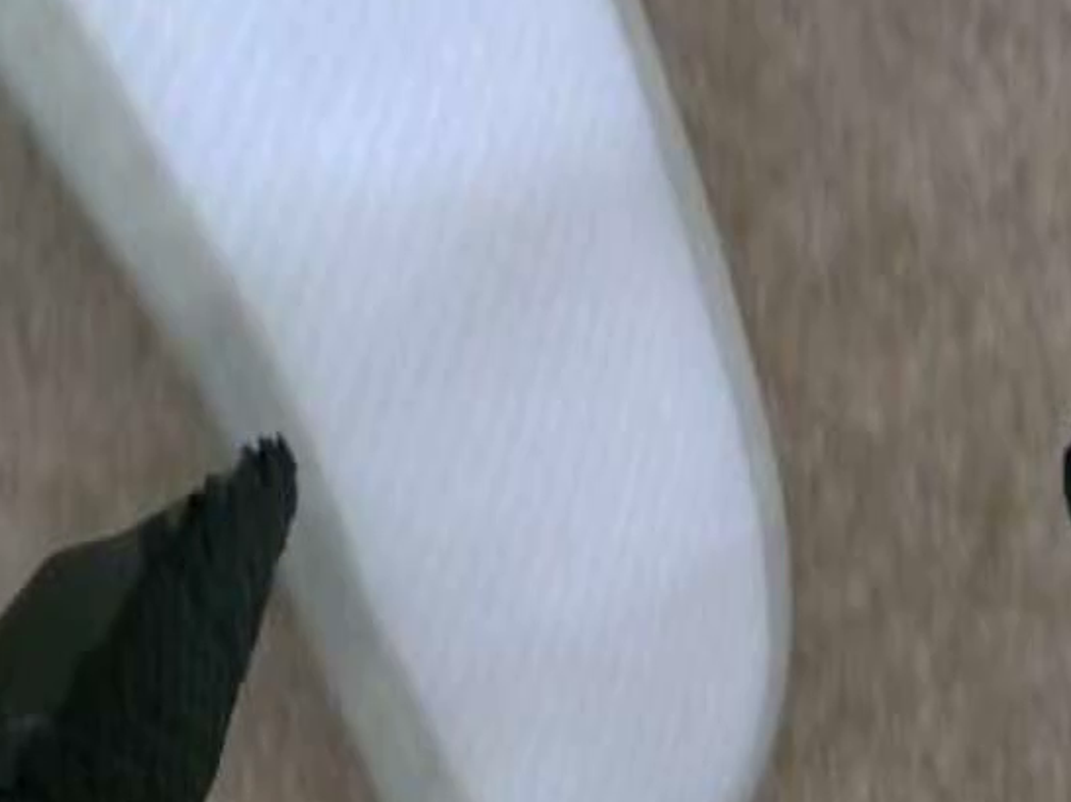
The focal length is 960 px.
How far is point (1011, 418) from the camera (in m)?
0.206
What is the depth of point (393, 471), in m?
0.143
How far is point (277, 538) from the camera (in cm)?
11.9
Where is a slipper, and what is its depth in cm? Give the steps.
Position in the image: (454, 263)
Edges: (194, 374), (672, 103)
Apparent size = sqrt((672 - 194)^2 + (374 - 103)^2) = 549 px
Physical size ≈ 9.1 cm
Depth = focal length * physical size / apparent size = 960 * 9.1 / 549 = 15.9 cm
